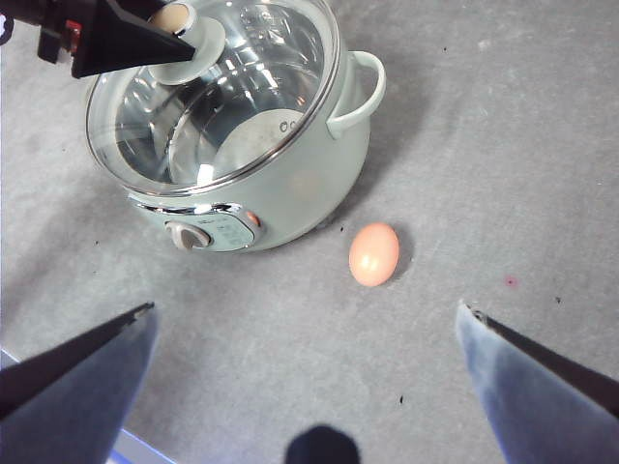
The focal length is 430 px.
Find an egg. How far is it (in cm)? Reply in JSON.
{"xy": [374, 248], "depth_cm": 36.9}
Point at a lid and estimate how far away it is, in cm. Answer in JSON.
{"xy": [177, 128], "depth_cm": 46.2}
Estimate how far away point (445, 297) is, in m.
0.37
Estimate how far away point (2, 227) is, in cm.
57.6
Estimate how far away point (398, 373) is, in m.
0.36
